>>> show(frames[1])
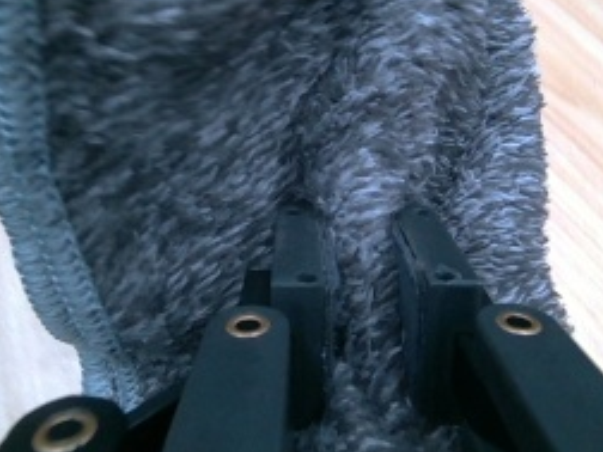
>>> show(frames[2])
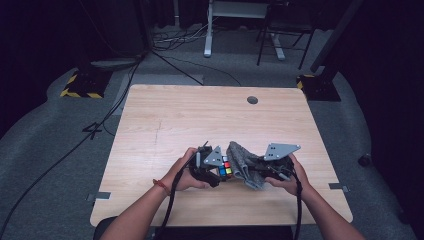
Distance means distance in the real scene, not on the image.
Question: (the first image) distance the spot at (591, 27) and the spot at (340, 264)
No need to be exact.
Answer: I'd say 320 mm.

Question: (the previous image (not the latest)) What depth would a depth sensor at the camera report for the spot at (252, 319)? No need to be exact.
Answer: I'd say 70 mm.

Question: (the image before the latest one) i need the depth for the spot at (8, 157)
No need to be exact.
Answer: It's roughly 73 mm from the lens.

